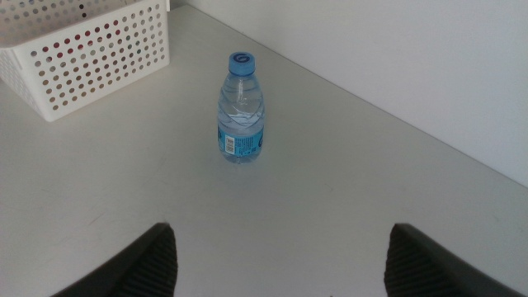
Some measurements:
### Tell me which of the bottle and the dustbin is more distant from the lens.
The dustbin.

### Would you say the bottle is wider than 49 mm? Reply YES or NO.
YES.

